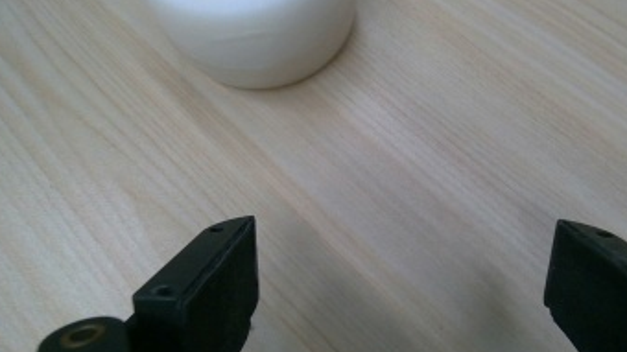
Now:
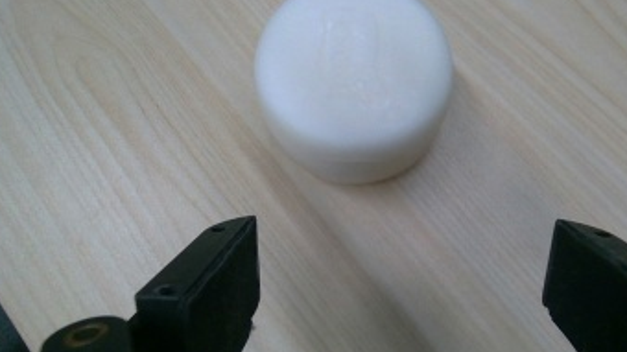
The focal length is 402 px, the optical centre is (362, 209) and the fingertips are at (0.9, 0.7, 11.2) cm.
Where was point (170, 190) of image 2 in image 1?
[73, 123]
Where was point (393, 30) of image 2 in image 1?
out of view
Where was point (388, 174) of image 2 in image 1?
[303, 72]
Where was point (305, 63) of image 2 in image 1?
out of view
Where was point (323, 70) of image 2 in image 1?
out of view
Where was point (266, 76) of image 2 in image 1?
out of view
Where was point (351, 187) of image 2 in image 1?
[265, 91]
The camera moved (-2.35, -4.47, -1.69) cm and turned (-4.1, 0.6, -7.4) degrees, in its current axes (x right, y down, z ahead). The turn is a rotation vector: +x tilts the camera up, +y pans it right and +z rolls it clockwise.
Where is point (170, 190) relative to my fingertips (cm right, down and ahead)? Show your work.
Same point in image 1: (73, 123)
Lens distortion: small
With the camera's turn undone = (73, 123) rotated by (4.1, -0.6, 7.4) degrees = (76, 53)
Disparity in y = 53 - 190 = -137 px
Pixels from centre = 53 - 209 = -156 px
Depth = (focal length × move down - pixels from centre × move ahead) / disparity = (402 × (-4.47) - (-156) × (-1.69)) / (-137) = (-1796.94 - 263.64) / (-137) = -2060.58 / (-137) = 15.0 cm
Right of the camera = (x - centre x) × depth / focal length = (170 - 362) × 15.0 / 402 = -7.2 cm
Down from the camera = (y - centre y) × depth / focal length = (190 - 209) × 15.0 / 402 = -0.7 cm
From the fingertips = (right, down, depth) - fingertips = (-7.2, -0.7, 15.0) - (0.9, 0.7, 11.2) = (-8.1, -1.4, 3.8) cm
If I closed now, would that point be between the fingertips? no
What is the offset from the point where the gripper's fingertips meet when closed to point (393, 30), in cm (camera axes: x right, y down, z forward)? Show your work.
Same point in image 1: out of view, so can't triangulate
Estimated depth ≈ 12.5 cm
Right of the camera = (x - centre x) × depth / focal length = (393 - 362) × 12.5 / 402 = 1.0 cm
Down from the camera = (y - centre y) × depth / focal length = (30 - 209) × 12.5 / 402 = -5.6 cm
From the fingertips = (right, down, depth) - fingertips = (1.0, -5.6, 12.5) - (0.9, 0.7, 11.2) = (0.1, -6.3, 1.3) cm
If I closed now, would that point be between the fingertips? no
